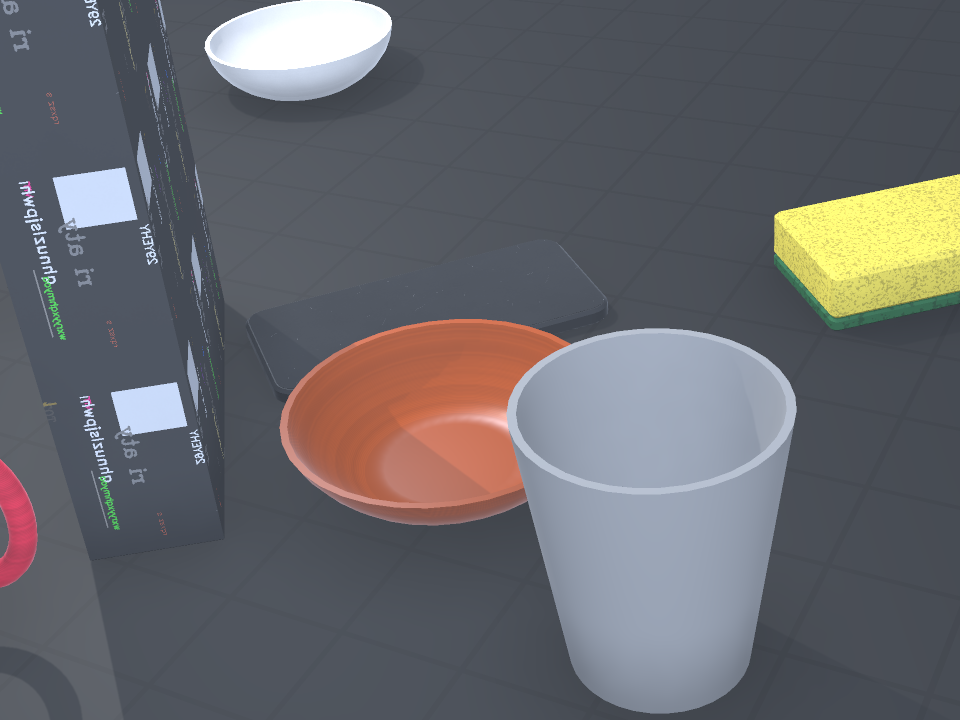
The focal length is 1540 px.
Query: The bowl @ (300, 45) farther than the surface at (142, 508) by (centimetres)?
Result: About 42.6 centimetres
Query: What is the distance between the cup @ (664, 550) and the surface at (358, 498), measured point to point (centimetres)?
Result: About 14.9 centimetres
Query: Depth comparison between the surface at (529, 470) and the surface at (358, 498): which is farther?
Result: The surface at (358, 498)
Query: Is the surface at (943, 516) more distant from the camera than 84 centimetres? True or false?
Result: False
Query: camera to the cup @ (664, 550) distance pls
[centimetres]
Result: About 45.8 centimetres
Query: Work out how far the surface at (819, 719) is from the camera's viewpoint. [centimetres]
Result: About 50.1 centimetres
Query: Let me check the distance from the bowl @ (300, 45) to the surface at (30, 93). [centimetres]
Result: About 53.4 centimetres
